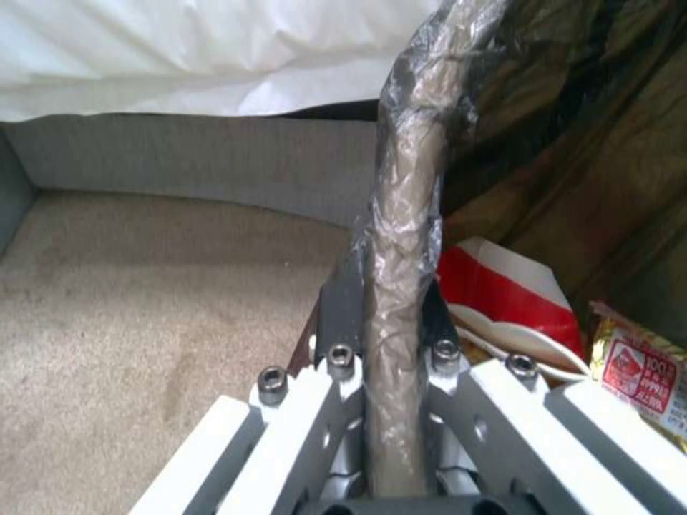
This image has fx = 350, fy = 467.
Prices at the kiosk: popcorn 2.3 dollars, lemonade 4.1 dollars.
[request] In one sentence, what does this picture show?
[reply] A robot gripper holds a long grey-brown item in crinkled clear plastic above a beige floor, with a red-and-white paper container and a yellow-and-red wrapper on the right and white fabric at the top.
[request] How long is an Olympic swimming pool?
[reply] 50 metres
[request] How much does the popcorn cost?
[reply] 2.3 dollars
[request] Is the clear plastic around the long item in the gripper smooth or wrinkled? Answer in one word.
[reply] Wrinkled
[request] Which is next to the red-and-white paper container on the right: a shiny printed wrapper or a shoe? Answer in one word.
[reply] Wrapper
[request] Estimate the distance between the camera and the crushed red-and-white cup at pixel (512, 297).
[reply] 23.6 centimeters.
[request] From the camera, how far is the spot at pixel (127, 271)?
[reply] 54.7 centimeters.
